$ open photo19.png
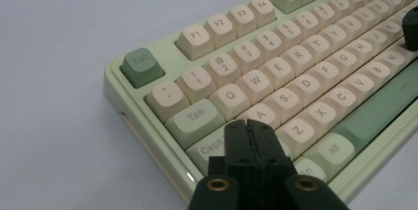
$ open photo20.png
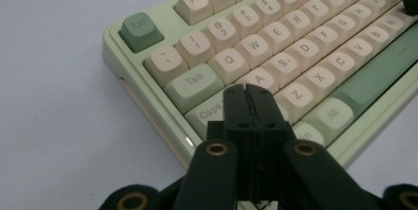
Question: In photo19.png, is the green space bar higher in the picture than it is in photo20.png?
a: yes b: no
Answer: b

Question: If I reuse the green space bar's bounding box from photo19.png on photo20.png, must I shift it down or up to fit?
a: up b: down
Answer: a

